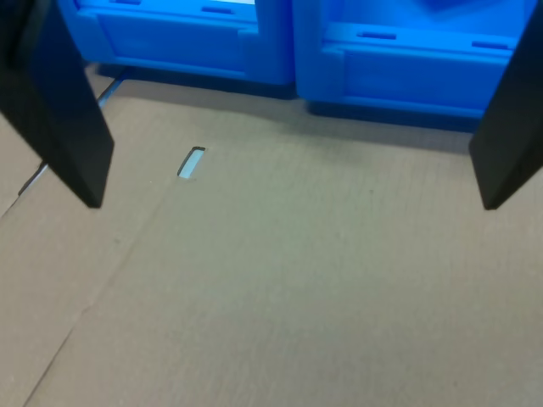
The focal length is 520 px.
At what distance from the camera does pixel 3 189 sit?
11.82 inches

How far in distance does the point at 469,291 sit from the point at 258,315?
99 mm

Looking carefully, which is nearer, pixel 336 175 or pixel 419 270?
pixel 419 270

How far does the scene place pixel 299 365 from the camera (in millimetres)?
223

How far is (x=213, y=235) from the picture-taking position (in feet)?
0.893

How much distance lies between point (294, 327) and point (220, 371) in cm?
3.8

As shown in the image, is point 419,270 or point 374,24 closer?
point 419,270

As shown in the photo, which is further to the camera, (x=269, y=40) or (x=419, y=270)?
(x=269, y=40)

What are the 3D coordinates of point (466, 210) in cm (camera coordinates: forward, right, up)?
(27.8, 10.1, -0.4)

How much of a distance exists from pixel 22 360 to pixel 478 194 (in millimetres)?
238

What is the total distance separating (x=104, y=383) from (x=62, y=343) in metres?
0.029

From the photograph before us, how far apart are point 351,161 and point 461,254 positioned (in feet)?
0.273

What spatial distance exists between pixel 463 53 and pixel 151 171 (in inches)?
7.18

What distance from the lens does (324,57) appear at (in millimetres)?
287

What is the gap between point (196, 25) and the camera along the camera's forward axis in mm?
302

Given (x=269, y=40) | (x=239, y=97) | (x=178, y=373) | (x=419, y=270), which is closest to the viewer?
(x=178, y=373)

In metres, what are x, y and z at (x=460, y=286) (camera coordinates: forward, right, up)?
(0.247, 0.087, -0.039)

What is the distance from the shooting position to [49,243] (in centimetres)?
27.2

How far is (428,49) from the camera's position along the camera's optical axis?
0.905 ft

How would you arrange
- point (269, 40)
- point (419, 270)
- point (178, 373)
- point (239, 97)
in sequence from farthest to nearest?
point (239, 97) → point (269, 40) → point (419, 270) → point (178, 373)

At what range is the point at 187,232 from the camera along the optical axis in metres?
0.274

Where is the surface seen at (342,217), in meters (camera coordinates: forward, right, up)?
(0.278, 0.036, -0.008)

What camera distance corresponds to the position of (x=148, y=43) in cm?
32.5
